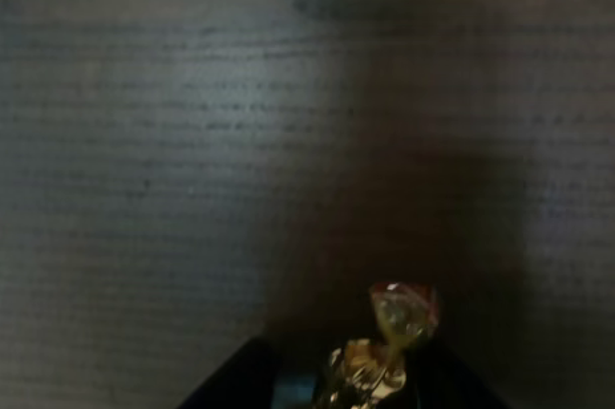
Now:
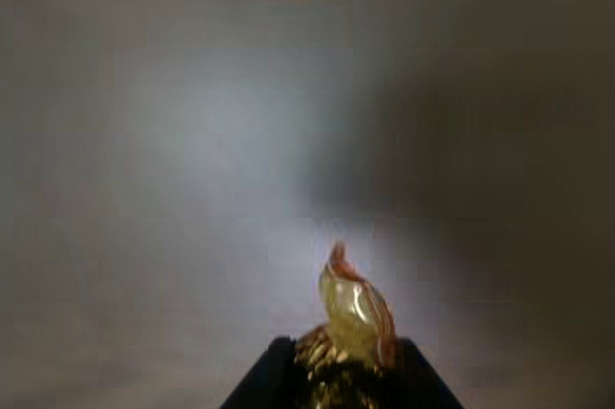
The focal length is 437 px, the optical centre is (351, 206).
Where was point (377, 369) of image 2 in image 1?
on the gripper
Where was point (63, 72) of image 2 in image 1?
out of view
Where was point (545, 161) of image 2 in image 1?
out of view
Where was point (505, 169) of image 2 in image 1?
out of view
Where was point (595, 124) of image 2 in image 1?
out of view
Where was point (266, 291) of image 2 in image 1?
out of view
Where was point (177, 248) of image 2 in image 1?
out of view
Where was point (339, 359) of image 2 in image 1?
moved
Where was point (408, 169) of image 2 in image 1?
out of view
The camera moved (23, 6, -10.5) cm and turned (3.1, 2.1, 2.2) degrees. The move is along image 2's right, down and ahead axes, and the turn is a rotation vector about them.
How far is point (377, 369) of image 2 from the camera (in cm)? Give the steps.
In image 1: it moves with the camera, so can't triangulate
Estimated depth ≈ 8.3 cm
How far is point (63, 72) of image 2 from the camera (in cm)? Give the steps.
In image 1: out of view, so can't triangulate
Estimated depth ≈ 19.1 cm
